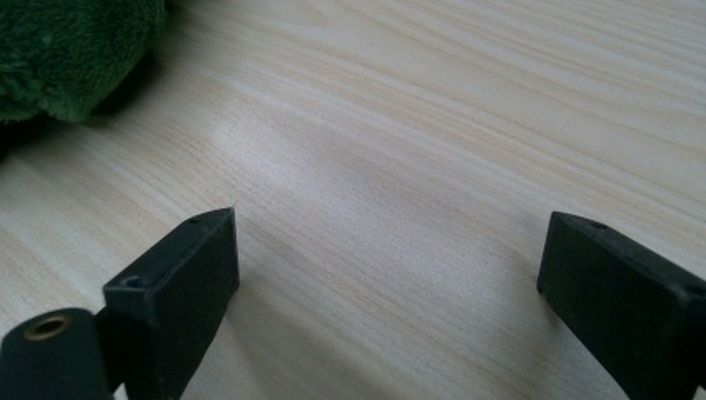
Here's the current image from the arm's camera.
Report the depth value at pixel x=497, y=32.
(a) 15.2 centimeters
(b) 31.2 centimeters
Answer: a
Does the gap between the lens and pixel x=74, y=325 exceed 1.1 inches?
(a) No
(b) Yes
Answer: b
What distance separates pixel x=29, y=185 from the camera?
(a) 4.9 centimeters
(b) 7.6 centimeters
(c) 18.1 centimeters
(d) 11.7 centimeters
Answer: d
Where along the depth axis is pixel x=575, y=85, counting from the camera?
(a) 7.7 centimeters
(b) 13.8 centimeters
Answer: b
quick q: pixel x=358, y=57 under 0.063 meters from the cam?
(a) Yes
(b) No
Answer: b
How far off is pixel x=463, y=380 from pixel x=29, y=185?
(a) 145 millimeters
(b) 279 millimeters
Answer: a
